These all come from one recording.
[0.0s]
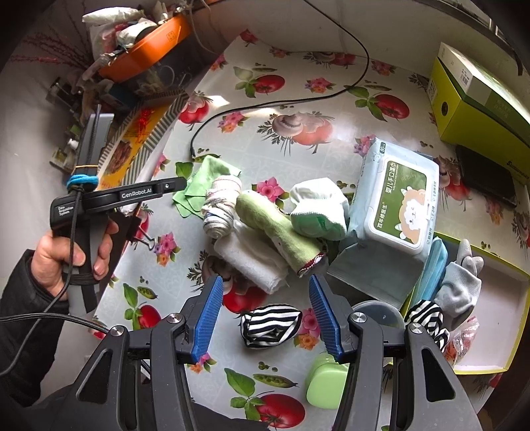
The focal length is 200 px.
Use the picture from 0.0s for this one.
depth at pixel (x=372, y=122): 26.5 centimeters.
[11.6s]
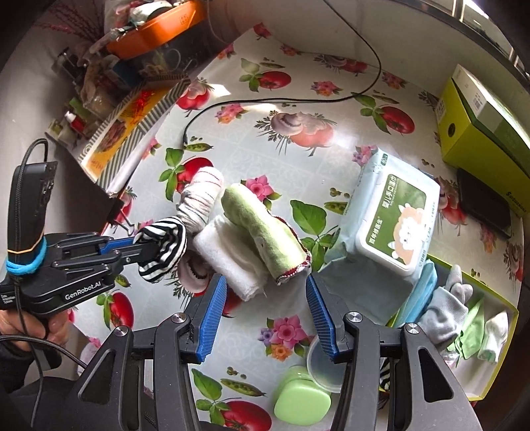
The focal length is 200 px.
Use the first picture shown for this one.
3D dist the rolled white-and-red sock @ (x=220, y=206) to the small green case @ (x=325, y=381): 22.5 centimeters.
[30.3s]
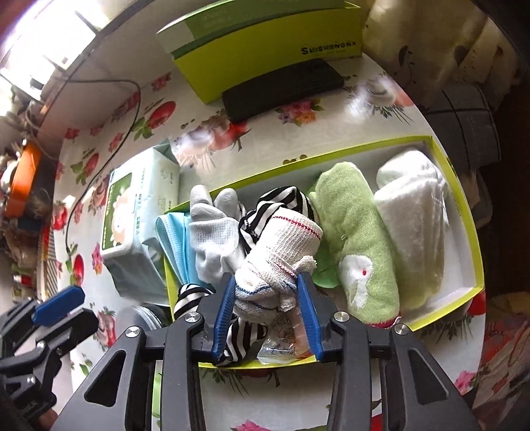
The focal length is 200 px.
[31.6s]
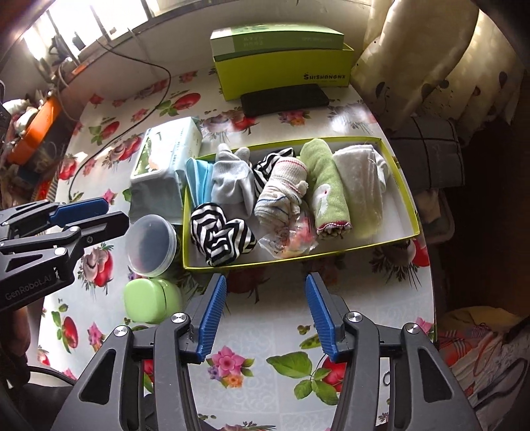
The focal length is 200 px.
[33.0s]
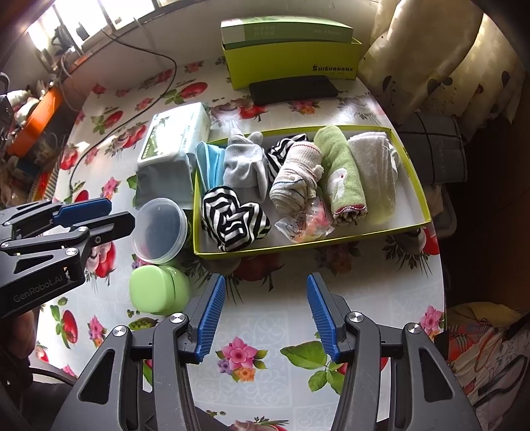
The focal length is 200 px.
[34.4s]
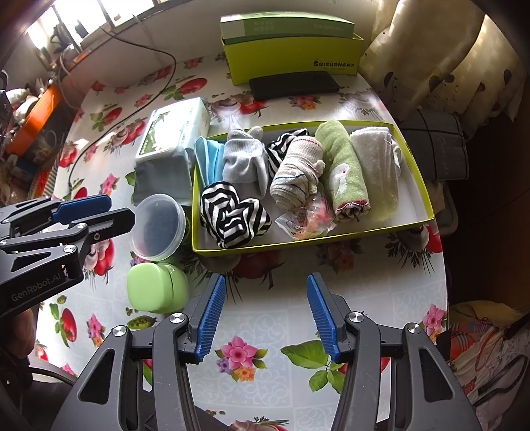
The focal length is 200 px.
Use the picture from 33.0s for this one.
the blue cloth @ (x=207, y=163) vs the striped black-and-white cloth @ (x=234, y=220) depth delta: 3.2 centimeters.
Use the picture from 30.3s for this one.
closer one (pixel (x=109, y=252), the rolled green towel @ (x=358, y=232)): The rolled green towel @ (x=358, y=232).
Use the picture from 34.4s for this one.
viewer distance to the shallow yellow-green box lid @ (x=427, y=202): 19.2 centimeters.
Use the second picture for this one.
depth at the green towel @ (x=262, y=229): 18.9 centimeters.
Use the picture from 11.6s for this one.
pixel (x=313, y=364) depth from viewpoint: 14.0 centimeters.
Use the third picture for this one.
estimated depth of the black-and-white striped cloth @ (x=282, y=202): 14.5 centimeters.
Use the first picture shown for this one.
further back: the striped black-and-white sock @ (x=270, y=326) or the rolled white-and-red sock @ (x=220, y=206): The rolled white-and-red sock.
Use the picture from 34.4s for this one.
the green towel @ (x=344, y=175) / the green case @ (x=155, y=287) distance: 21.2 centimeters.
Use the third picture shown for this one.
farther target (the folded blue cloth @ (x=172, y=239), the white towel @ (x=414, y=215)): The folded blue cloth.
